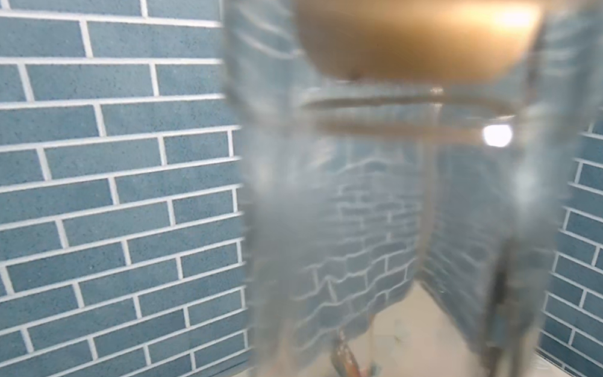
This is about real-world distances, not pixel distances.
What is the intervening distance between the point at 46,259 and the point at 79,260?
0.034 metres

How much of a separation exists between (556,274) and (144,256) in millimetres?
694

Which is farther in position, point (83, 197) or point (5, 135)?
point (83, 197)

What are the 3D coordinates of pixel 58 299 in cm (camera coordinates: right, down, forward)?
(-29.4, 13.0, 54.3)

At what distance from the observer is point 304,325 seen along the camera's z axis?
0.296 feet

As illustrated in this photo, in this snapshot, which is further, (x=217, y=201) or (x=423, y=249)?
(x=217, y=201)

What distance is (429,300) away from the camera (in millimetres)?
123

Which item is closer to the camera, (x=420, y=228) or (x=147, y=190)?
(x=420, y=228)

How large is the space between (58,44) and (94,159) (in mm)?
118

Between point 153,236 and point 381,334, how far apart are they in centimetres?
53.8

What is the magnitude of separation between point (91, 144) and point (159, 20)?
157 millimetres

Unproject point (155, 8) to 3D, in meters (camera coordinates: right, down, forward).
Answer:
(-0.161, -0.190, 0.514)

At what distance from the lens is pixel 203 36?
0.545 metres

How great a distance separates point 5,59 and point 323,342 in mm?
500

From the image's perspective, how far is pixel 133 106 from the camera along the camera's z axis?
1.737ft

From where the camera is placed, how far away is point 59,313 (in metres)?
0.549

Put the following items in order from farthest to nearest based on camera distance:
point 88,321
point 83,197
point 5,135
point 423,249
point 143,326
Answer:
point 143,326 → point 88,321 → point 83,197 → point 5,135 → point 423,249

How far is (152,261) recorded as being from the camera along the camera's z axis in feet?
1.948

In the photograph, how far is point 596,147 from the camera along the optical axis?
59.5cm

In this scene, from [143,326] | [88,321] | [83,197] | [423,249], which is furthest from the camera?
[143,326]

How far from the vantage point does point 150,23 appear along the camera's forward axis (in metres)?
0.515

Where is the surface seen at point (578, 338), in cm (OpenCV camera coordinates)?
(51.3, 25.9, 66.1)

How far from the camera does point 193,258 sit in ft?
2.050
